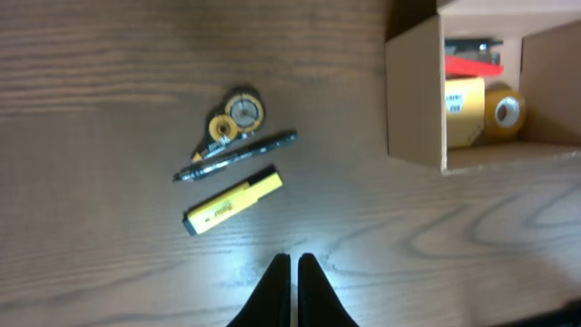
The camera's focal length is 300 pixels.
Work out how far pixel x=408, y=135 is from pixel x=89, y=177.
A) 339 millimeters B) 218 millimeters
A
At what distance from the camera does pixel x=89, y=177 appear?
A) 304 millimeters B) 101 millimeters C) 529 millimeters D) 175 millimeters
A
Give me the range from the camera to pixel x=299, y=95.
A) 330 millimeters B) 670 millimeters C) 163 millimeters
A
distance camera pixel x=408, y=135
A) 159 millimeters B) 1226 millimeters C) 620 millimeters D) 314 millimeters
D
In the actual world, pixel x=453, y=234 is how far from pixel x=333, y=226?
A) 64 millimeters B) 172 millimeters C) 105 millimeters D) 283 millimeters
B
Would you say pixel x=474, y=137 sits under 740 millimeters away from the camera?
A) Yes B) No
A
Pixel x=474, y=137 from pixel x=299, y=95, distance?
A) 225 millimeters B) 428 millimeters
A
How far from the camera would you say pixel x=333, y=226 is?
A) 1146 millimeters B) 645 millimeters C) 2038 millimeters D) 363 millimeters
D
